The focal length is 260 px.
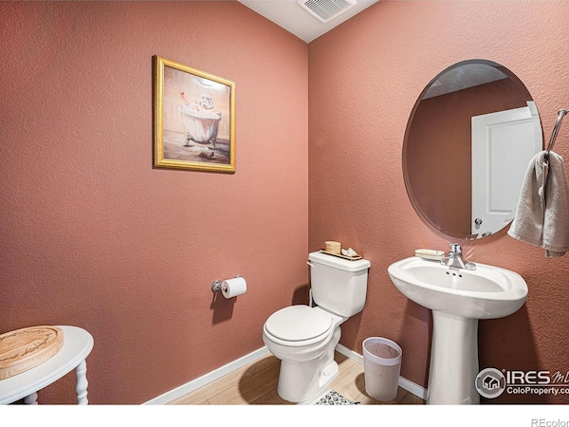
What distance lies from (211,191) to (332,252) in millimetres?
934

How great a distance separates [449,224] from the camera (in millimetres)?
1454

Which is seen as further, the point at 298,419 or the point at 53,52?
the point at 53,52

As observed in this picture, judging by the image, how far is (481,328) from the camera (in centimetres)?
133

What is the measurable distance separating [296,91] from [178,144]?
1.06 meters

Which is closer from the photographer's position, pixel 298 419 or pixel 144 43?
pixel 298 419

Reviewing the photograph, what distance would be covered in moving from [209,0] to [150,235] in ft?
4.77

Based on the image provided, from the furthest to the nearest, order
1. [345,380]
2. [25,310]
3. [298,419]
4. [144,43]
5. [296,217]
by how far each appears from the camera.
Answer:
[296,217] → [345,380] → [144,43] → [25,310] → [298,419]

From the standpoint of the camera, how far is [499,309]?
0.97 metres

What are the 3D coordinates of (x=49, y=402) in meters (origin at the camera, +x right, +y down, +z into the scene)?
(-1.05, 0.84, 1.19)

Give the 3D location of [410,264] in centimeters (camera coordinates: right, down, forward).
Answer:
(69, 28, 143)

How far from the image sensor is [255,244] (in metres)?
1.88

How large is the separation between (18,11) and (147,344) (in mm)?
1629

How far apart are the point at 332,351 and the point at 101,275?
1.43 m

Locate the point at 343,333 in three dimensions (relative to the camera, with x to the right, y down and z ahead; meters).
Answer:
(0.45, 0.91, 1.98)

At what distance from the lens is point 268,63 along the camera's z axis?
1898 mm

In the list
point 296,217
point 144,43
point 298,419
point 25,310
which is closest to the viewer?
point 298,419

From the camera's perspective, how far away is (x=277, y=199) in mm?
1986

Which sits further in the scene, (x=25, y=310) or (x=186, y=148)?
(x=186, y=148)

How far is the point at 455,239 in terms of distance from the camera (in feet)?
4.67

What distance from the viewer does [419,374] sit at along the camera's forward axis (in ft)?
5.13

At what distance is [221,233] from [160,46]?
1.11m

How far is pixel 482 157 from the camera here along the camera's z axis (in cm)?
136
